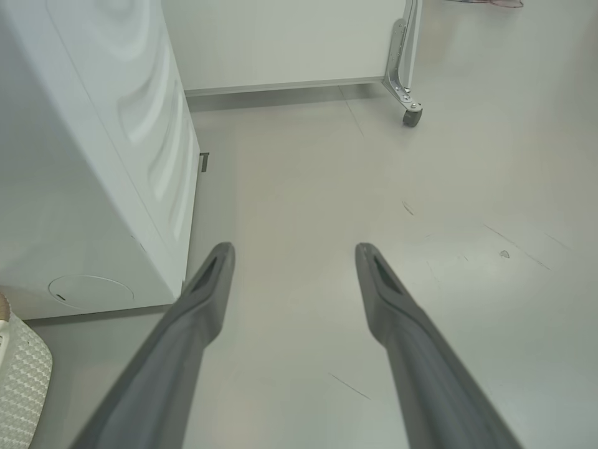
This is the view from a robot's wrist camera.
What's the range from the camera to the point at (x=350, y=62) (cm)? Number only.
95.7
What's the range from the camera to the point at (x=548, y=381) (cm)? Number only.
44.1
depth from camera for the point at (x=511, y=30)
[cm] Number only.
169.8
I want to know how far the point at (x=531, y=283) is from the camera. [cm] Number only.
56.5
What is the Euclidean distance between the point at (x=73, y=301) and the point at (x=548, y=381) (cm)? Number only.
72.6
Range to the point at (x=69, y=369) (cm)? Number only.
43.6
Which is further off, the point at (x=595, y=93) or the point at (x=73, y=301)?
point at (x=595, y=93)
